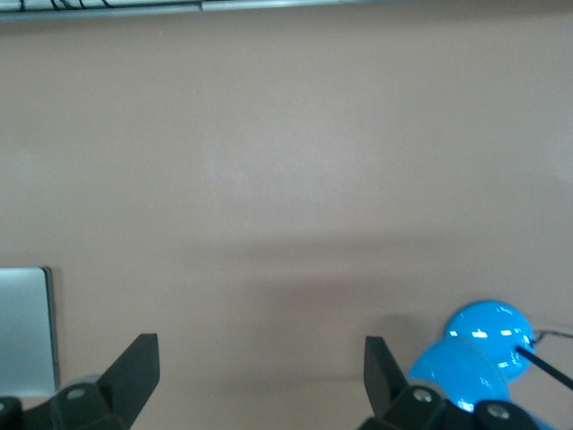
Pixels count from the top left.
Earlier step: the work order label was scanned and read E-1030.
- Camera-to-point at x=254, y=298 range?
- 56.1 centimeters.
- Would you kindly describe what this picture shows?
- A mostly bare beige surface is seen between two black gripper fingers, with shiny blue rounded objects and a thin dark cable at the lower right and part of a flat silver object at the left edge.
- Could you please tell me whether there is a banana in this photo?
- No, there is no banana in this photo.
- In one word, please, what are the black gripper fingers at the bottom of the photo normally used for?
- Grasping
- How far does the point located at x=22, y=329 lie from the point of view of this shot?
- 56.7 centimeters.
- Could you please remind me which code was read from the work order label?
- The work order label read E-1030.
- Give me the depth of the point at x=281, y=142.
- 54.7 centimeters.
